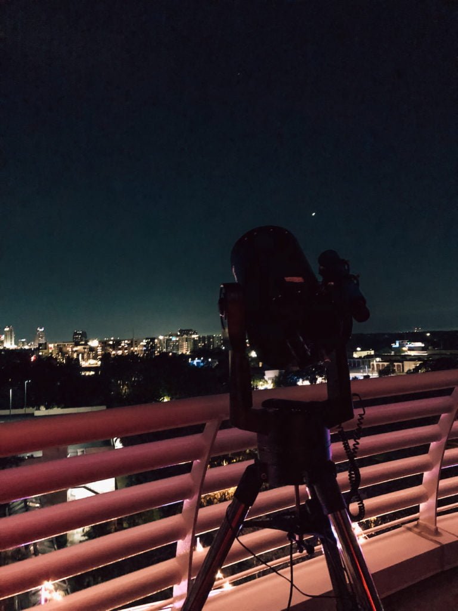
**Question:** distance from camera to the black cable at (354, 466) (centimeters)? Tell me briefly.
**Answer:** Close to 152 cm.

**Question:** How far back from the lens is the spot at pixel (19, 484) (centimeters)? Answer in a sentence.
**Answer:** The spot at pixel (19, 484) sits about 132 cm away.

**Question:** What distance separates the spot at pixel (330, 334) from the camera (centimeters)? Tell me briefly.
**Answer:** Estimated at 129 cm.

